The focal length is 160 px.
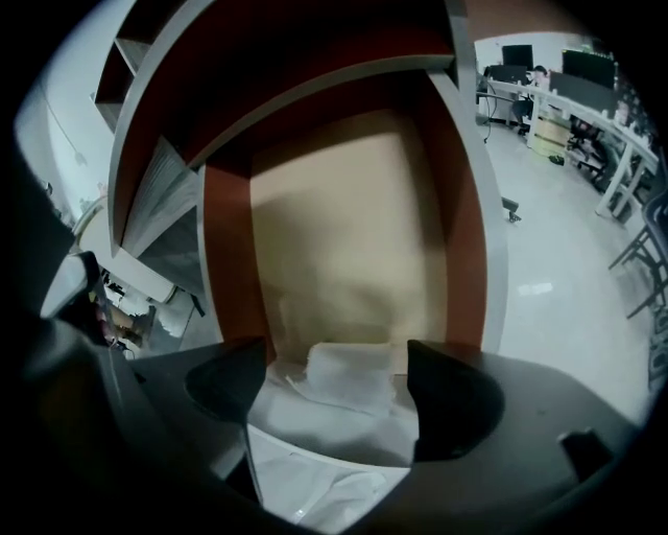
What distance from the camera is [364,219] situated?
0.122m

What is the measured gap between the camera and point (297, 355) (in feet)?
0.499

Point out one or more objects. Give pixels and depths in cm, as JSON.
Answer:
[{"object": "desk drawer", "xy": [343, 229], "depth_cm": 12.8}]

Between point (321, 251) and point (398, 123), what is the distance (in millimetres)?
135

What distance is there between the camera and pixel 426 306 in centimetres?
11.1

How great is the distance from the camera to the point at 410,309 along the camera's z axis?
11.5cm

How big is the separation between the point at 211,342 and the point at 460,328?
972mm

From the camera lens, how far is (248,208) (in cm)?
15.6

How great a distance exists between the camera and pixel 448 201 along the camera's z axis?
86mm

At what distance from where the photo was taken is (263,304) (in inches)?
6.38

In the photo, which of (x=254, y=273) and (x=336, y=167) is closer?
(x=336, y=167)

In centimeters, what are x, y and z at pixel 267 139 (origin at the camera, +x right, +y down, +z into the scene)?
(-7.1, -13.1, 13.4)

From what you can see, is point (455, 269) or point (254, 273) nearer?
point (455, 269)

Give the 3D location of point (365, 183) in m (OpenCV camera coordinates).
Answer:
(0.026, -0.065, 0.120)

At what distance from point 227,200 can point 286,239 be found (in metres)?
0.073

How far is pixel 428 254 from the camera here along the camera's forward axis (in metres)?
0.109

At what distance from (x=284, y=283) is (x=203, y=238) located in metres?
0.084
